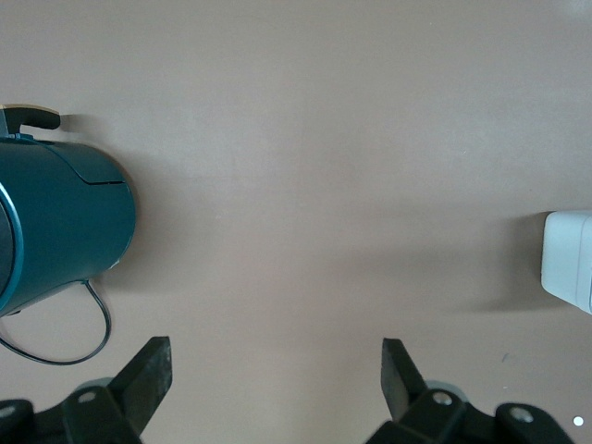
Give the along-axis distance from the fingertip plane to the large dark teal container at (67, 201).
28.9 cm.
How far left/right must the TCP travel to sit in line with the large dark teal container at (67, 201)?
Left by 28.1 cm.
Up or down, and how much, to bring the fingers in line with the large dark teal container at (67, 201) in the wrist camera picture?
Up by 6.8 cm.
